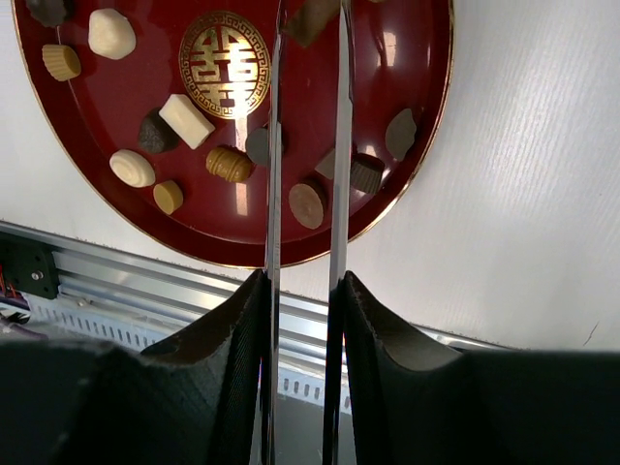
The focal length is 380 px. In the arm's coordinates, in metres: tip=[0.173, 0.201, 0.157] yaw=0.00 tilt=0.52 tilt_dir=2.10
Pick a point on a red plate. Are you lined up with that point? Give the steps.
Red plate: pixel (95, 111)
Going straight down, the gripper lands at: (358, 184)
Gap right in the image ≈ -0.220 m
Gap up in the image ≈ 0.039 m
Image right, in the arm's axes = (cos(yaw), sin(yaw)) = (cos(0.00), sin(0.00)) = (1.000, 0.000)
Image up, in the arm's axes = (-sin(yaw), cos(yaw)) = (0.000, 1.000)
Move = gap right * image right + gap up * image up = -0.220 * (1.000, 0.000) + 0.039 * (0.000, 1.000) = (-0.220, 0.039) m
Target = tip + move = (0.173, 0.201) + (-0.220, 0.039) = (-0.047, 0.240) m
Distance to move = sqrt((-0.220)^2 + 0.039^2) = 0.223 m
Lined up (within 0.02 m)? 0.223 >= 0.02, so no
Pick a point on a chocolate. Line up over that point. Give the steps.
Chocolate: pixel (158, 138)
Going straight down, the gripper lands at: (358, 184)
Gap right in the image ≈ -0.153 m
Gap up in the image ≈ 0.023 m
Image right, in the arm's axes = (cos(yaw), sin(yaw)) = (cos(0.00), sin(0.00)) = (1.000, 0.000)
Image up, in the arm's axes = (-sin(yaw), cos(yaw)) = (0.000, 1.000)
Move = gap right * image right + gap up * image up = -0.153 * (1.000, 0.000) + 0.023 * (0.000, 1.000) = (-0.153, 0.023) m
Target = tip + move = (0.173, 0.201) + (-0.153, 0.023) = (0.020, 0.224) m
Distance to move = sqrt((-0.153)^2 + 0.023^2) = 0.155 m
Lined up before the move (within 0.02 m)? 0.155 >= 0.02, so no
